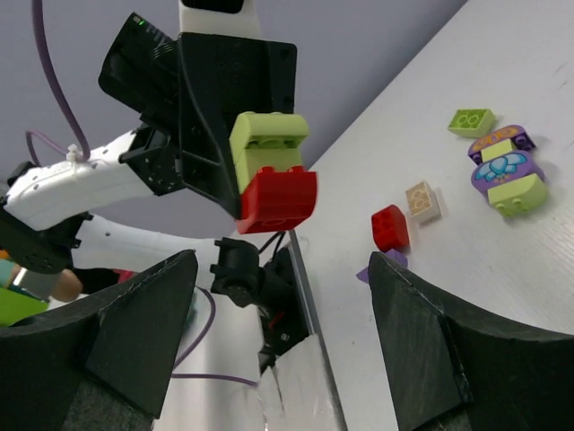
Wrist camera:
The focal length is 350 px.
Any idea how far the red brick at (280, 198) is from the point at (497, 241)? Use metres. Approximately 0.307 meters.
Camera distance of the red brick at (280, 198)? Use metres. Approximately 0.170 meters.
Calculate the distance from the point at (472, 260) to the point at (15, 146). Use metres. Approximately 0.805 meters.
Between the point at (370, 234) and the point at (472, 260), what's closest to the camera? The point at (472, 260).
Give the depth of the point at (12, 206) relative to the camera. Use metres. Approximately 0.397 meters.
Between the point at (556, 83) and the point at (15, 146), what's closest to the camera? The point at (556, 83).
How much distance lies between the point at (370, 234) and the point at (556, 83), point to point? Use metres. Approximately 0.293 meters.
